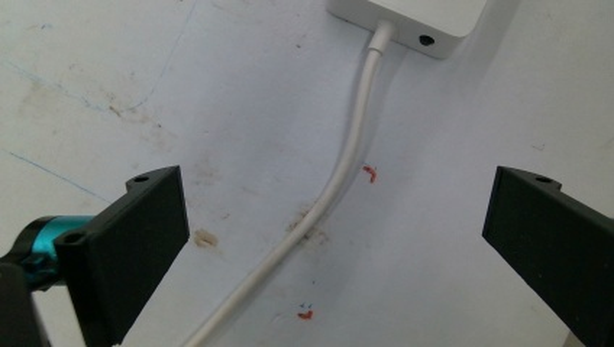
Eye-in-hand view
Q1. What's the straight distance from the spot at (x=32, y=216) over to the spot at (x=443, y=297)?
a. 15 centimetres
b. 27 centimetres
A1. b. 27 centimetres

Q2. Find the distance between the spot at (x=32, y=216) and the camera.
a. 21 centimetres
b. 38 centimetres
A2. a. 21 centimetres

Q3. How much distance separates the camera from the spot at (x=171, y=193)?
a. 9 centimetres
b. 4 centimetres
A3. a. 9 centimetres

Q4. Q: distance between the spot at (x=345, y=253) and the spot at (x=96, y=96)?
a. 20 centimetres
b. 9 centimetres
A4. a. 20 centimetres

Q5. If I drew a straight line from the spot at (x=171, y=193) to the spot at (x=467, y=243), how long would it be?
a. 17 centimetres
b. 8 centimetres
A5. a. 17 centimetres

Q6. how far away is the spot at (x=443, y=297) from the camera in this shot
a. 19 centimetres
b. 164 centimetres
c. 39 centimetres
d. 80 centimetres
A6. a. 19 centimetres

